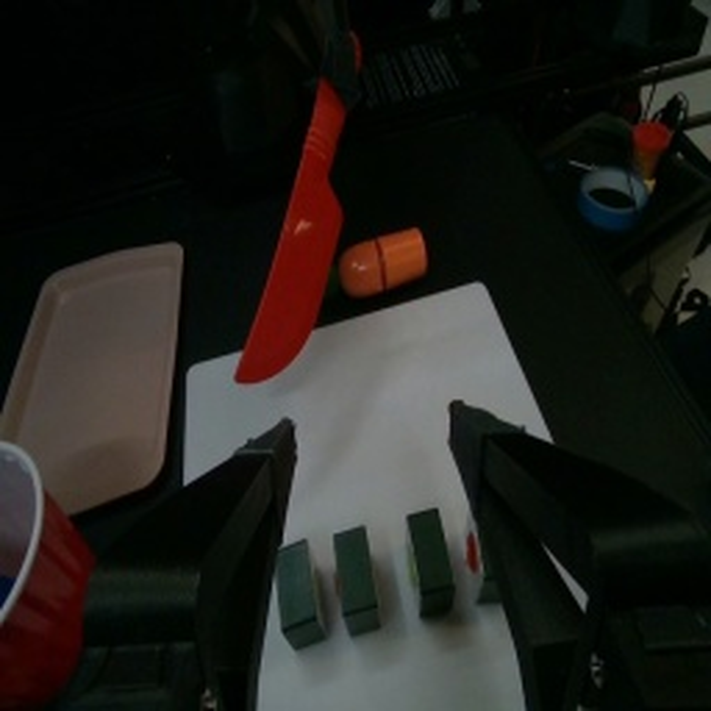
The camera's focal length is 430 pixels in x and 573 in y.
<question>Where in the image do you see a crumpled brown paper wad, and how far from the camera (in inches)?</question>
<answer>crumpled brown paper wad not visible</answer>
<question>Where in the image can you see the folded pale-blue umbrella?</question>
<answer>no folded pale-blue umbrella in this image</answer>
